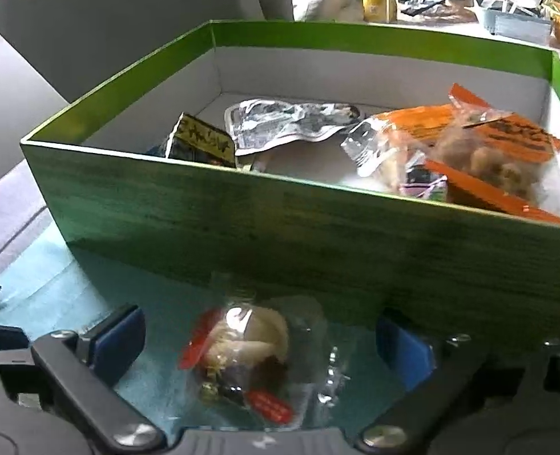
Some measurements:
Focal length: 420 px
dist the surface at (257, 112) to the surface at (37, 213) in cm?
16.5 centimeters

How far away from the viewer does the surface at (37, 213) sit in cm?
25.1 centimeters

Is the surface at (547, 220) or is the surface at (185, 151) the farther one from the camera?
The surface at (185, 151)

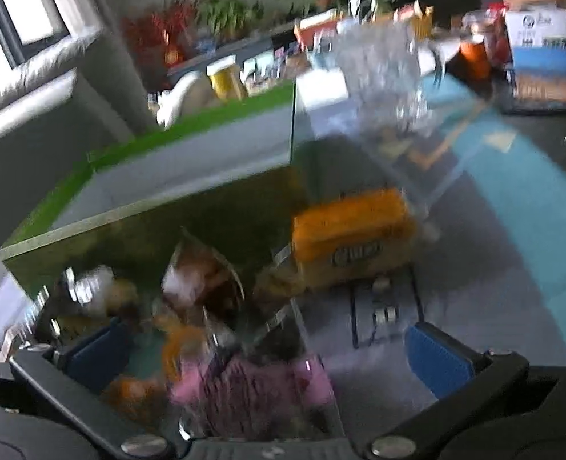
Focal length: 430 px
dist the surface at (152, 35) to the surface at (332, 218) in cm?
261.6 centimeters

How far away from the viewer does the surface at (336, 343) sit in cm?
21.6 centimeters

Is the surface at (551, 187) or is the surface at (252, 431) the farther one from the camera?
The surface at (551, 187)

